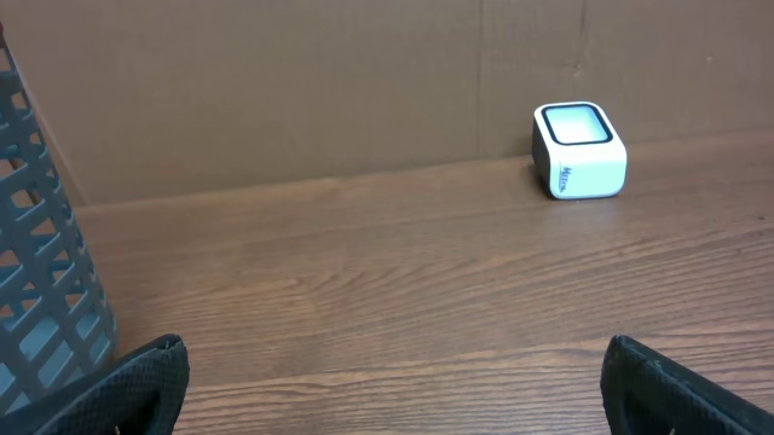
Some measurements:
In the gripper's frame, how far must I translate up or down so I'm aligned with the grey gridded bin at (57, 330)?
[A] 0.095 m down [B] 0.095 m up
[A]
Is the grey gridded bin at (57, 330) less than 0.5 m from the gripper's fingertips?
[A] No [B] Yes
[B]
